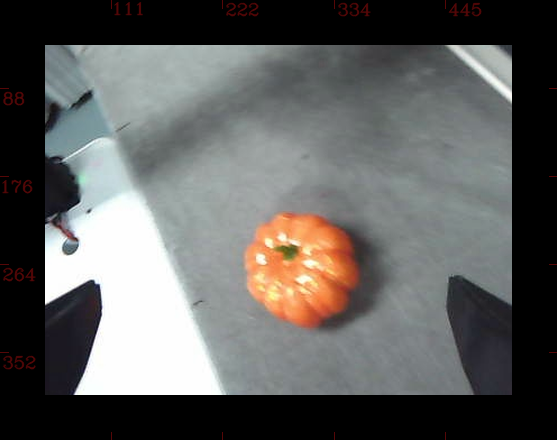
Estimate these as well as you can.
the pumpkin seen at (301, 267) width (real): 83 millimetres
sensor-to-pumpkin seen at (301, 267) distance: 360 millimetres
